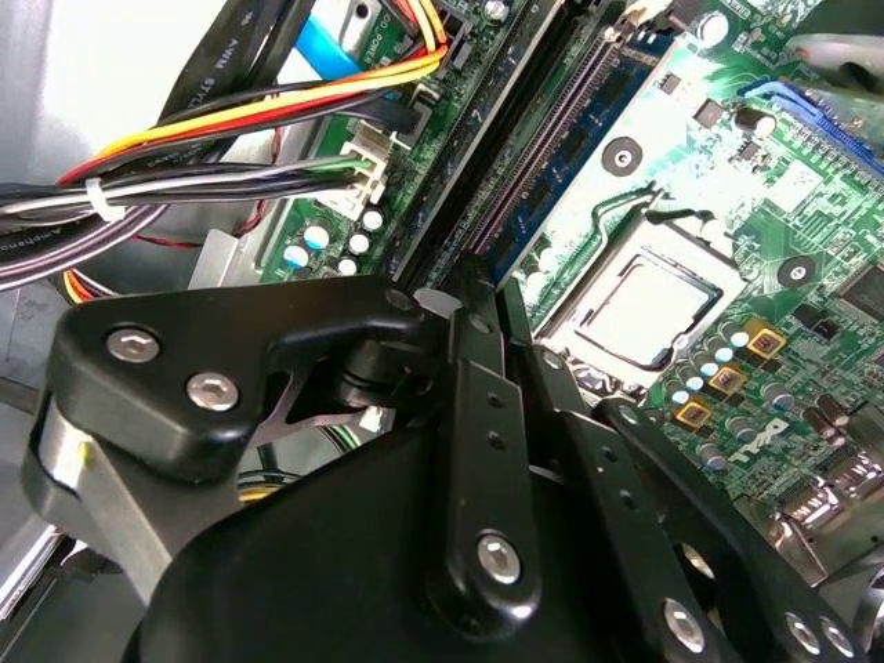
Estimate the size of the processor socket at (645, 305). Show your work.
Actual span ≈ 5.5 cm
Opposite edges: (598, 369), (696, 237)
Span in pixels = √((696 - 598)² + (369 - 237)²) = 164 px
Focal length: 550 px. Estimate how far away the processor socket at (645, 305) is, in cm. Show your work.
Distance = focal length · actual span / span in pixels = 550 · 5.5 / 164 = 18.4 cm
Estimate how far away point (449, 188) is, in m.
0.154
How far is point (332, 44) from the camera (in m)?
0.114
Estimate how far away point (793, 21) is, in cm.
14.4
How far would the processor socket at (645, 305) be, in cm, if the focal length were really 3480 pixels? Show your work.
Distance = focal length · actual span / span in pixels = 3480 · 5.5 / 164 = 116.7 cm
